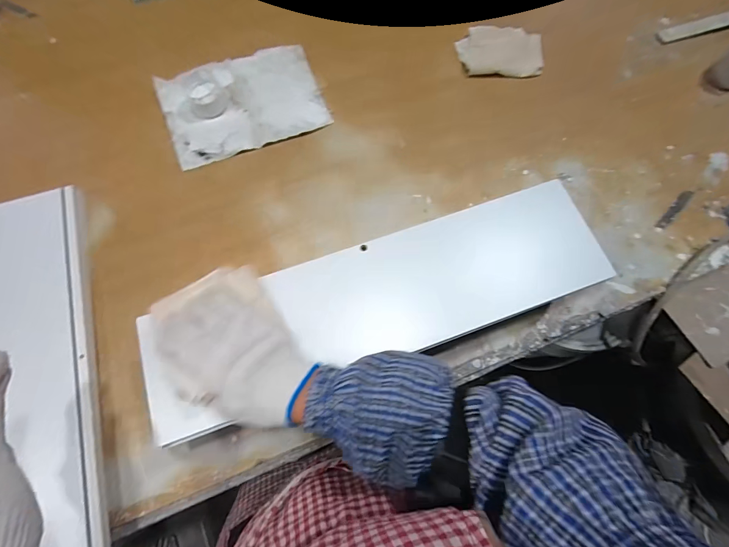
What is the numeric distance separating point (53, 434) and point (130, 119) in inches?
19.87

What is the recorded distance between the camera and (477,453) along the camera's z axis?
25.3 cm

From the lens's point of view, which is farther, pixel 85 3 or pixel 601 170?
pixel 85 3

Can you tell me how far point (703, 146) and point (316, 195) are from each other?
69.9 centimetres

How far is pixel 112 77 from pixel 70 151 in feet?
0.522

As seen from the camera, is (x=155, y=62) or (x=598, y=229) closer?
(x=598, y=229)

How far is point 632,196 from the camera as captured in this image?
577 millimetres

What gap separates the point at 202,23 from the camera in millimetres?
668

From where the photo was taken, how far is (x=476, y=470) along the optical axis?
0.250 meters

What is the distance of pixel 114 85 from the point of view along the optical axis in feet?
2.024

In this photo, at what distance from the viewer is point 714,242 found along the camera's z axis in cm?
51.8

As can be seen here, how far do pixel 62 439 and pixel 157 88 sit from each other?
576 millimetres

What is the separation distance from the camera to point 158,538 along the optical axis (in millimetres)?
877

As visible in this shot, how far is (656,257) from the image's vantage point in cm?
54.2

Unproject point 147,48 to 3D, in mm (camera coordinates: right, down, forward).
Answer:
(-405, -420, 638)

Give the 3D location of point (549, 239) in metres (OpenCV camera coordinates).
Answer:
(0.234, -0.044, 0.431)

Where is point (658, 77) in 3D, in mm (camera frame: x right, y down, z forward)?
(573, -383, 666)

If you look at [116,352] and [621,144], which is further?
[621,144]

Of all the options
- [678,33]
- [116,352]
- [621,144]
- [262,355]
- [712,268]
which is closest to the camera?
[262,355]

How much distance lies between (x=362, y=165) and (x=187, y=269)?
1.089ft

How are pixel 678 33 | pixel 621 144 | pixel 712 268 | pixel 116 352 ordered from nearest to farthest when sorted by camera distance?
pixel 116 352
pixel 712 268
pixel 621 144
pixel 678 33

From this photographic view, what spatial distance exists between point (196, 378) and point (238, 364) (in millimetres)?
44

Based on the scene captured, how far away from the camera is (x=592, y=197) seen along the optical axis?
58.3 cm
